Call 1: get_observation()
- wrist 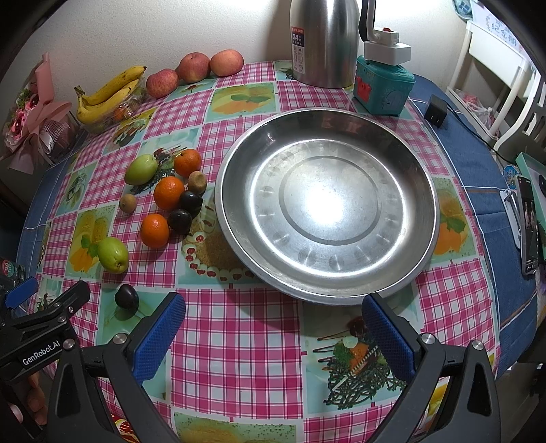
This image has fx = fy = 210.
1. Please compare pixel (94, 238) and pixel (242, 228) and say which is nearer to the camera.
pixel (242, 228)
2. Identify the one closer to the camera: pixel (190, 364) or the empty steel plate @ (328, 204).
pixel (190, 364)
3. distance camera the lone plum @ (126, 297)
17.4 centimetres
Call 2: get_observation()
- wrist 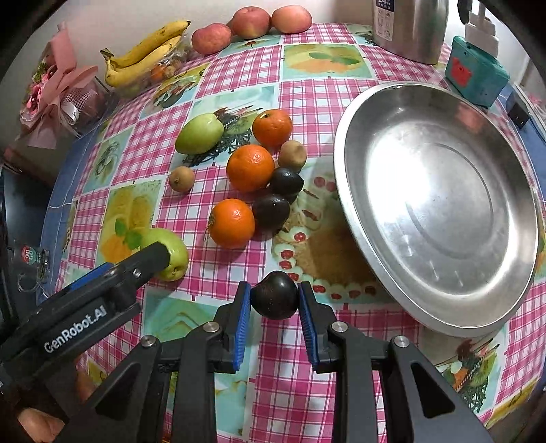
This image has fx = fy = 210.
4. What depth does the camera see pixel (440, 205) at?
13.6 centimetres
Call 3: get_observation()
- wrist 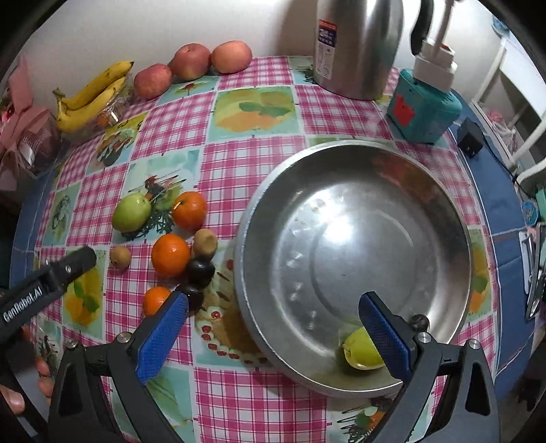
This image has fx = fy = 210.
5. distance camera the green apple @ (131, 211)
18.2 centimetres
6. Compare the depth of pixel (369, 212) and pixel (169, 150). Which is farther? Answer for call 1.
pixel (169, 150)
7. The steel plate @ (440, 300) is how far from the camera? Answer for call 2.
11.5 centimetres
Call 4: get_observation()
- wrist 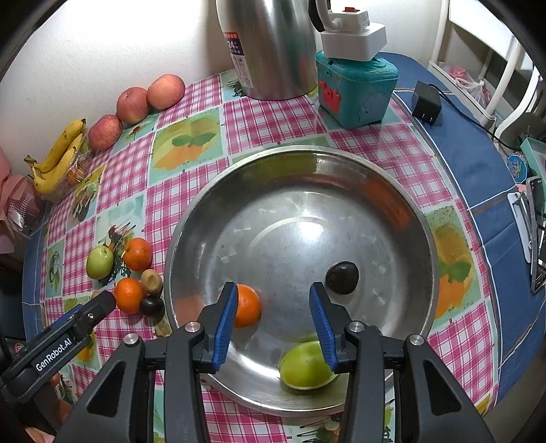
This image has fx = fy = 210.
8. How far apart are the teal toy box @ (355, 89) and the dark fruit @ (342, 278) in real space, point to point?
18.6 centimetres
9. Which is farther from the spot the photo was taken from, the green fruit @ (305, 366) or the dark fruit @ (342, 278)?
the dark fruit
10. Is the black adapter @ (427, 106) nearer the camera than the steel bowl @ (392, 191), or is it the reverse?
the steel bowl
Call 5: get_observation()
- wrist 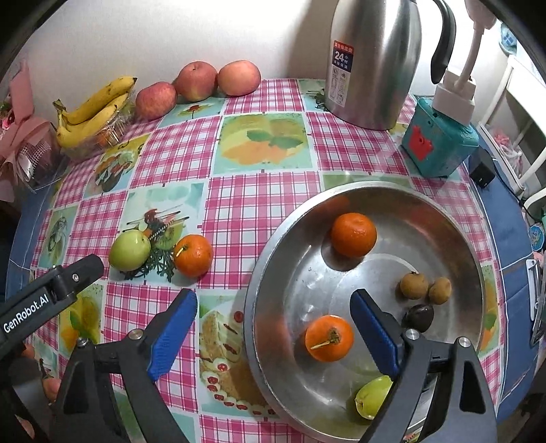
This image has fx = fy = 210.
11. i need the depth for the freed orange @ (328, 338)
13.0 centimetres
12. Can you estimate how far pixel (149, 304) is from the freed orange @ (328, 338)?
16.8 centimetres
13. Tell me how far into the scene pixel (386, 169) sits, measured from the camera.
22.3 centimetres
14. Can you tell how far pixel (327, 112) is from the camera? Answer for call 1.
23.1 centimetres
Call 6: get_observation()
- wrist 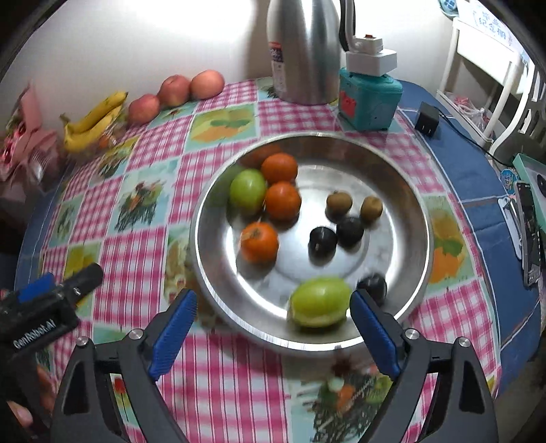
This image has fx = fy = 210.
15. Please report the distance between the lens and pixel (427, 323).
15.1 centimetres
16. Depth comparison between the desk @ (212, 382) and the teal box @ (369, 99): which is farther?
the teal box
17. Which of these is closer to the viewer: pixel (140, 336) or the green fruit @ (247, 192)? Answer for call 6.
pixel (140, 336)
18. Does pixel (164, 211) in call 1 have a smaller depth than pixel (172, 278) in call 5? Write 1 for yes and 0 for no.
0
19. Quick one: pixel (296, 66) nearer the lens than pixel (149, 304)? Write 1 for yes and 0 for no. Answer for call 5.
0
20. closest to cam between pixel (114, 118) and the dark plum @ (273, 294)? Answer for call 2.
the dark plum @ (273, 294)
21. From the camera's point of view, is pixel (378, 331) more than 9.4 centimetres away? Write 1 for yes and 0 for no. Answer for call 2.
1
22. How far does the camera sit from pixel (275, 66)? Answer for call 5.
30.4 centimetres
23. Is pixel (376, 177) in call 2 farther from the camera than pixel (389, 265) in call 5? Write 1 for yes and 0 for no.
0
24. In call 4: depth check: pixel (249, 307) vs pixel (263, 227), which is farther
pixel (263, 227)
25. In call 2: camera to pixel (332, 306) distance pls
14.1 centimetres
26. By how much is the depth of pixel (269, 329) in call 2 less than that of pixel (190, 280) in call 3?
2.6 centimetres
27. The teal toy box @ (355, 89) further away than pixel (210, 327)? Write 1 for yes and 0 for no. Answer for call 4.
1
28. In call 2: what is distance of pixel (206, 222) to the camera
18.2 centimetres
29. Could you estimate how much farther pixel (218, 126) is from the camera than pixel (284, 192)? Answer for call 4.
5.2 centimetres
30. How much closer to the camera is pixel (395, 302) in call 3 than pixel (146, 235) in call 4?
5.4 centimetres
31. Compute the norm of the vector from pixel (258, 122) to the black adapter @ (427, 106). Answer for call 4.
24.4 centimetres
